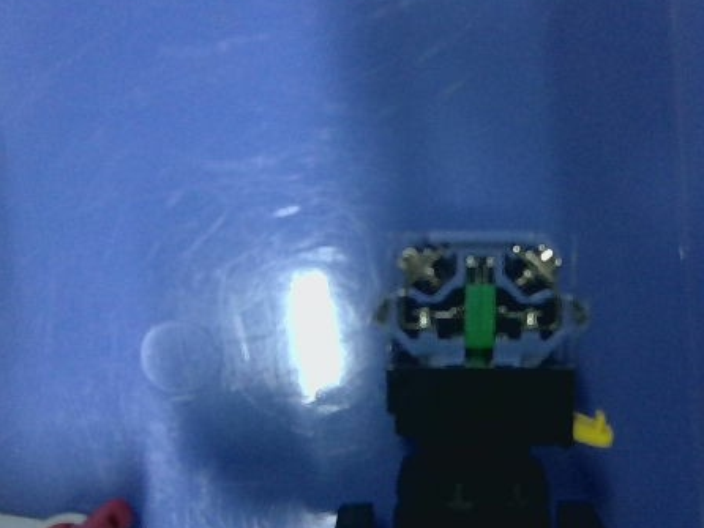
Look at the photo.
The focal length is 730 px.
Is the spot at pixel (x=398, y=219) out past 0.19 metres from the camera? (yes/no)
no
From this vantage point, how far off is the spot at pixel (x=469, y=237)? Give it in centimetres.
It's 15.1 centimetres away.
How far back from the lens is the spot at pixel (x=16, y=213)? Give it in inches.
It's about 6.1 inches away.
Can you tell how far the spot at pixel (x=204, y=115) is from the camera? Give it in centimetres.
Approximately 15.2 centimetres.
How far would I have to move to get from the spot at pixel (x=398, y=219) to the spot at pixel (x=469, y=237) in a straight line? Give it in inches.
0.6 inches or so.
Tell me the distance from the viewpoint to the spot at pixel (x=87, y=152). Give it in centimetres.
Maybe 15.4 centimetres.
